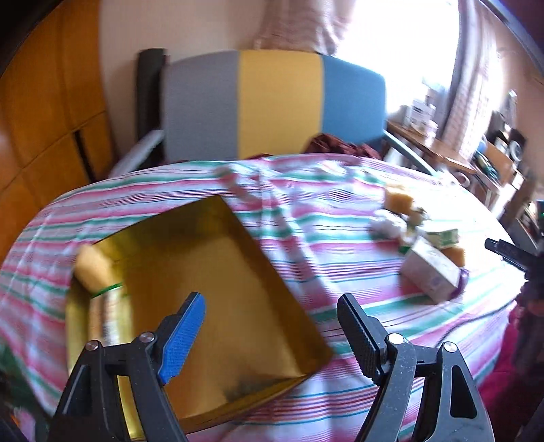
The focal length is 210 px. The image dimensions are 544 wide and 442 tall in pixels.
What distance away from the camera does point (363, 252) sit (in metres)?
0.314

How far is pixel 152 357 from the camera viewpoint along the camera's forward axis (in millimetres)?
60

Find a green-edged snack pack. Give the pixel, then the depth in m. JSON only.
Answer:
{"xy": [109, 323], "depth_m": 0.184}

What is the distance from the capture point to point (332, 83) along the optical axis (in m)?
0.749

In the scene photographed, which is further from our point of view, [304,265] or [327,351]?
[304,265]

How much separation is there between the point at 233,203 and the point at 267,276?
0.181m

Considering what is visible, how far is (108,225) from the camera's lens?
13.36 inches

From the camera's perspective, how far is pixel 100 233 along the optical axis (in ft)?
1.062

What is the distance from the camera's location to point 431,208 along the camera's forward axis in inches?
17.10

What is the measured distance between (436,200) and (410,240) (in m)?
0.302

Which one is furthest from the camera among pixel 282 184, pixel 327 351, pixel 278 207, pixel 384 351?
pixel 282 184

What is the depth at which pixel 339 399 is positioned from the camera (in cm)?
16.7

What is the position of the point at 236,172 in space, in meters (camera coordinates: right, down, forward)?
(-0.073, -0.141, 0.434)

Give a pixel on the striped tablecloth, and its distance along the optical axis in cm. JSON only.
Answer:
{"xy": [340, 211], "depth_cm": 38.4}

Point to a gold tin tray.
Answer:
[258, 265]

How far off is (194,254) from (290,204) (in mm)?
200

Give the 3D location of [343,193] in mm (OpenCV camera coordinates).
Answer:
(154, -93, 416)

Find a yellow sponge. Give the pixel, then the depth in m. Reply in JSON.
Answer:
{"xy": [92, 269], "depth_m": 0.211}

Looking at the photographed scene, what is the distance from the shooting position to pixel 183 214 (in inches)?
11.94

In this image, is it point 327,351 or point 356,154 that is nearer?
point 327,351

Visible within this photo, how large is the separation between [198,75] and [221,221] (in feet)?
2.741
